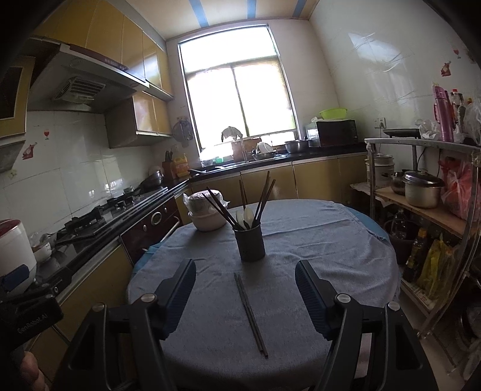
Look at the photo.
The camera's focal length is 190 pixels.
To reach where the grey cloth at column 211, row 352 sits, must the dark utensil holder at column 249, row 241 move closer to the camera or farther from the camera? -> closer
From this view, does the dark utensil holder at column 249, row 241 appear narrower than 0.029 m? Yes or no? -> no
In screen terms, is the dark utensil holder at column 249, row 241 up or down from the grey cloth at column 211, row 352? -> up
